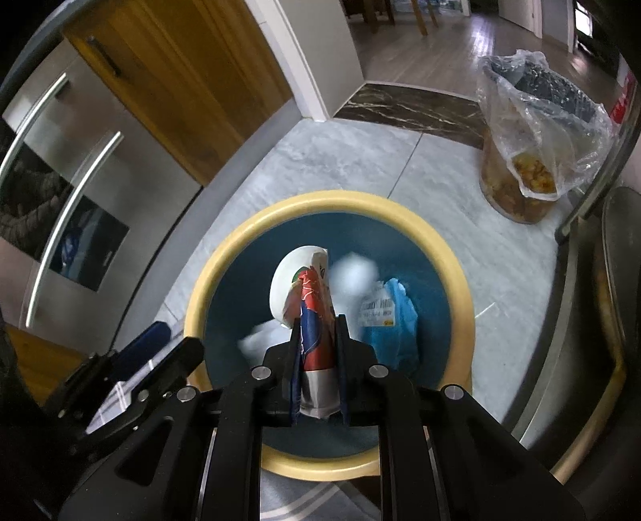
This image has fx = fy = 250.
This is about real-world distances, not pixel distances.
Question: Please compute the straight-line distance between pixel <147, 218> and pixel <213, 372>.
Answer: Between pixel <147, 218> and pixel <213, 372>, the distance is 482 mm.

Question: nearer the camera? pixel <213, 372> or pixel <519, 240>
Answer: Of pixel <213, 372> and pixel <519, 240>, the one in front from the camera's view is pixel <213, 372>.

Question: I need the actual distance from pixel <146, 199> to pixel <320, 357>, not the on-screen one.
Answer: Going straight from pixel <146, 199> to pixel <320, 357> covers 597 mm.

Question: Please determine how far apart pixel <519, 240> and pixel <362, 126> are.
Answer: Measured point to point, pixel <519, 240> and pixel <362, 126> are 537 mm apart.

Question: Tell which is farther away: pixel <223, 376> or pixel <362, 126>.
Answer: Of pixel <223, 376> and pixel <362, 126>, the more distant from the viewpoint is pixel <362, 126>.

